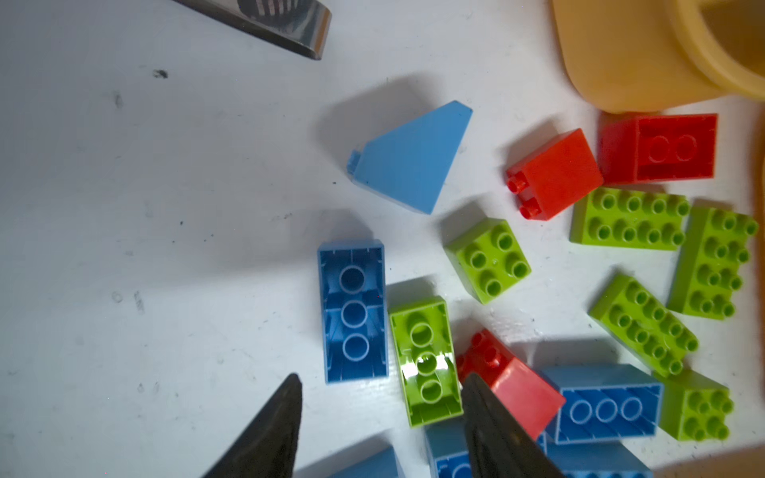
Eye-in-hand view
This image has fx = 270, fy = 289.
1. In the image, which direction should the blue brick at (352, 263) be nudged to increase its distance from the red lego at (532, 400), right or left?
left
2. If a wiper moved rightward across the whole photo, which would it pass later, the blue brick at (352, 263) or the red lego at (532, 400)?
the red lego
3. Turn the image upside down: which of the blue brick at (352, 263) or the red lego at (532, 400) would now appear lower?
the blue brick
